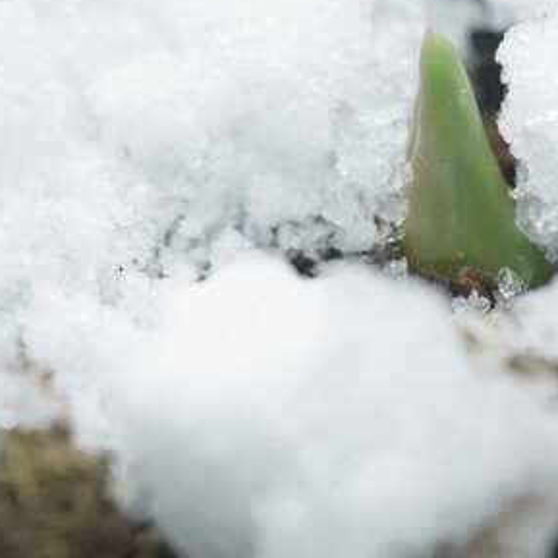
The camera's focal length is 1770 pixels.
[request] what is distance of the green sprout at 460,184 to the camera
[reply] Approx. 16.5 cm.
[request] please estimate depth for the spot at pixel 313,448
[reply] Approx. 13.9 cm.
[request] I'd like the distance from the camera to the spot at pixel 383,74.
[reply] Approx. 18.9 cm.
